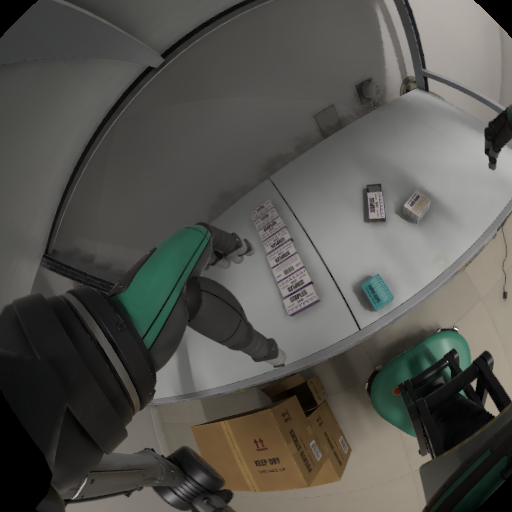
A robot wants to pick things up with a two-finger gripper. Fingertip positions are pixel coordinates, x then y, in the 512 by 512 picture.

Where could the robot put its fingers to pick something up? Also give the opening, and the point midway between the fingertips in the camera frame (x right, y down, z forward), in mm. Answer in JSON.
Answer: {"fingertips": [[363, 203], [388, 202]], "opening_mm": 58, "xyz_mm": [261, -115, 377]}

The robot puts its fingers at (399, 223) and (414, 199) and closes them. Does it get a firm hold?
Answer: No

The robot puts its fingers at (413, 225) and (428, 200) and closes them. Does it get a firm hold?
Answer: Yes

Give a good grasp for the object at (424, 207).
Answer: [[405, 201], [427, 217]]

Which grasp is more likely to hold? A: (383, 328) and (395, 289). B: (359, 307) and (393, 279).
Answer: B

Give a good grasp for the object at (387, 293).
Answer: [[364, 303], [390, 284]]

